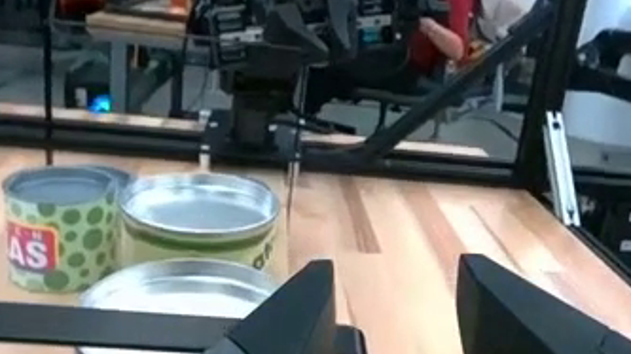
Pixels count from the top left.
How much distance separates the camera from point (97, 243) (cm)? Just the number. 36.4
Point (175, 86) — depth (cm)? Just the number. 228.1
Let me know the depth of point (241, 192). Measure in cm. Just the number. 28.6
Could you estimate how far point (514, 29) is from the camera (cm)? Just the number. 73.7
